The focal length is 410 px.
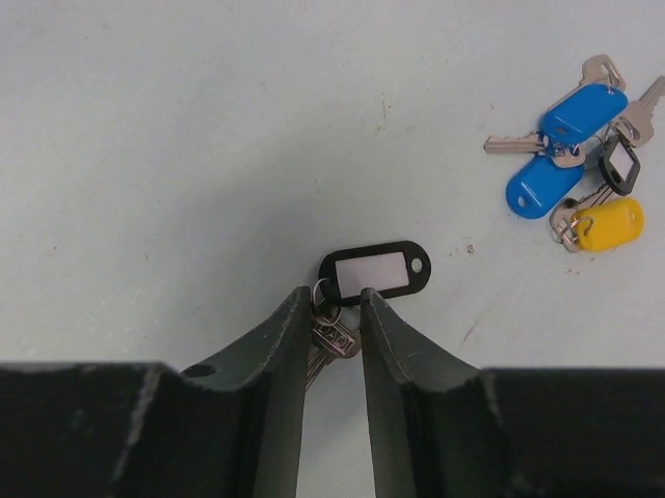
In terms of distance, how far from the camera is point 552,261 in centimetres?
18.9

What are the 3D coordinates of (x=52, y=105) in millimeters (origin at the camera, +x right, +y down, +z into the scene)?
(-92, -47, 129)

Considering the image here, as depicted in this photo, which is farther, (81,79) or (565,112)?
(565,112)

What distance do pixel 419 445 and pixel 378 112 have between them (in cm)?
13.9

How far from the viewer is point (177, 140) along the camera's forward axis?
0.461ft

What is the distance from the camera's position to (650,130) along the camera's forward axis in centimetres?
21.1

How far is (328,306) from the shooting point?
152 mm

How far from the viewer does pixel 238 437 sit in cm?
5.2

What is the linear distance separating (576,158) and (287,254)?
0.14 metres

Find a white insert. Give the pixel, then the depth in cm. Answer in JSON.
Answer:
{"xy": [374, 272], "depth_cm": 16.1}

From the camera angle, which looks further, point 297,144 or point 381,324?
point 297,144

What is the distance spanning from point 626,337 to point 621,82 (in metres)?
0.13

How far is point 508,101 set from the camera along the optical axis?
186 millimetres

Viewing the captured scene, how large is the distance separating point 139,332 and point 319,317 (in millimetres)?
61

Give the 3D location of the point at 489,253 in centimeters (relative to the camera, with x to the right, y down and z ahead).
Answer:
(6.7, 0.1, 17.8)

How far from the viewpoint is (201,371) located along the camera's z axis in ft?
0.25

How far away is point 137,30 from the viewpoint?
13.9cm

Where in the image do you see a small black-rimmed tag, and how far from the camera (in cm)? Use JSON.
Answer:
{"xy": [620, 165], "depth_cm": 19.3}
